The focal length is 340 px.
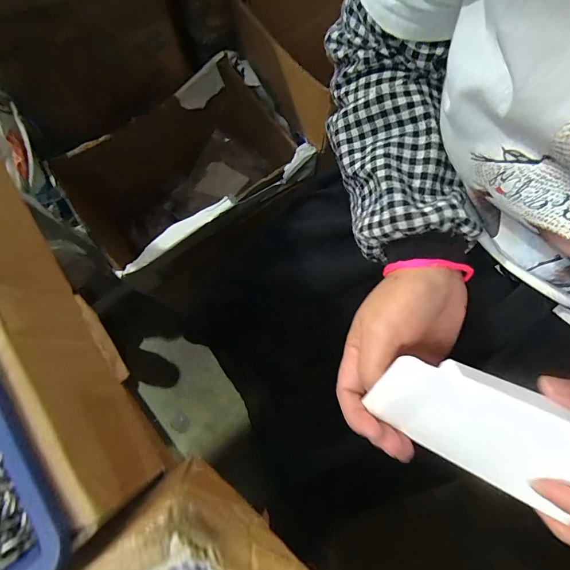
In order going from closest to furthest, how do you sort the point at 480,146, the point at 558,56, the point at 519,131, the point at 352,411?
the point at 558,56 < the point at 519,131 < the point at 480,146 < the point at 352,411

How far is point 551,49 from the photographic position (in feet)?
0.44

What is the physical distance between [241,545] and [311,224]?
0.32 m

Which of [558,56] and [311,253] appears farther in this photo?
[311,253]

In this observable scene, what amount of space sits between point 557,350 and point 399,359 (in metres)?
0.16

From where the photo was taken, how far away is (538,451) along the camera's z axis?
7.62 inches

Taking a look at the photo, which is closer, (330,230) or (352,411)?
(352,411)

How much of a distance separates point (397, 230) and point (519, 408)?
12.1cm

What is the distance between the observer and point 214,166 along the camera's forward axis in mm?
763

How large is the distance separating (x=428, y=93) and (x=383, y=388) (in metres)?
0.20

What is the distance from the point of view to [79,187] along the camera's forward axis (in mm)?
668

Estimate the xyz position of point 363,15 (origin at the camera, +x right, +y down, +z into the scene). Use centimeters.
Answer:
(5.3, -18.2, 22.7)

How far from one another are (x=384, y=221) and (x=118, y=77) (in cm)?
65.1

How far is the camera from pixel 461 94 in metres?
0.17

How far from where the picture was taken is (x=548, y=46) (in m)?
0.13

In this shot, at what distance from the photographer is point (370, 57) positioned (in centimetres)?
23.8

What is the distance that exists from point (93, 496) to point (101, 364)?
2.61 inches

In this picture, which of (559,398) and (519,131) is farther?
(559,398)

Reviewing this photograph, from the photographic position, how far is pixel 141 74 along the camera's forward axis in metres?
0.65

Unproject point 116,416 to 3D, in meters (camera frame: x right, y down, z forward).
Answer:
(-0.075, 0.059, 0.151)

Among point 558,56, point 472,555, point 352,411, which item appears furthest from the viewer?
point 472,555

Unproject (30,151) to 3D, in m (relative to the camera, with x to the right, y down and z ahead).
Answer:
(-0.454, -0.239, 0.601)

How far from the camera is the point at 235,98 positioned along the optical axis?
77.5cm
